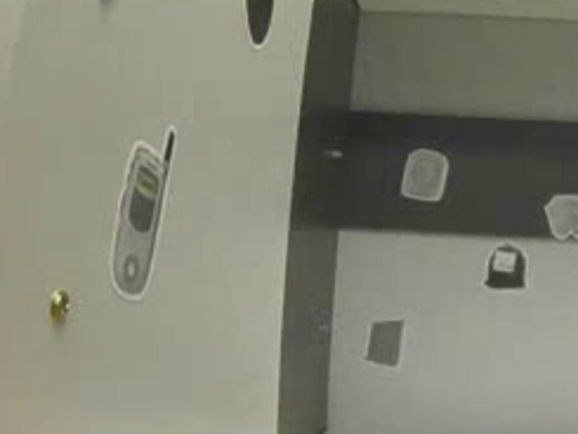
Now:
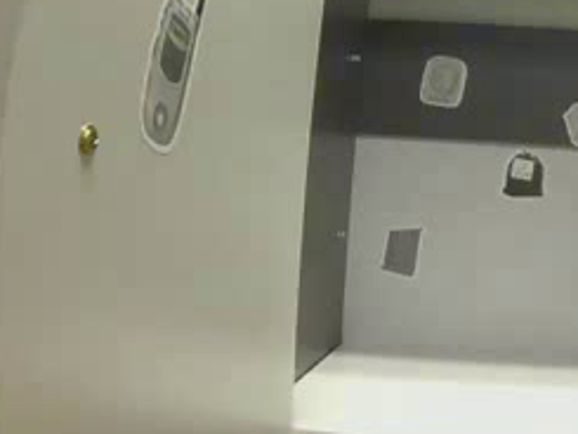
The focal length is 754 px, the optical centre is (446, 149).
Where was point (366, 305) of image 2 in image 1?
[350, 394]
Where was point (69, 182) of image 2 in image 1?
[43, 343]
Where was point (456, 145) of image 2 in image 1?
[438, 238]
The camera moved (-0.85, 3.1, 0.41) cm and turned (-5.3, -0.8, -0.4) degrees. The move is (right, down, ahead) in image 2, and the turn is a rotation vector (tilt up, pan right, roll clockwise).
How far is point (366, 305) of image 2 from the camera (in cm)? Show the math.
Match in image 1: (350, 394)
Lens distortion: too large to triangulate
Depth by eye ≈ 71.3 cm
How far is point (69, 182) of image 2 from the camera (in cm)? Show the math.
Match in image 1: (43, 343)
Lens distortion: too large to triangulate
Depth by eye ≈ 16.7 cm
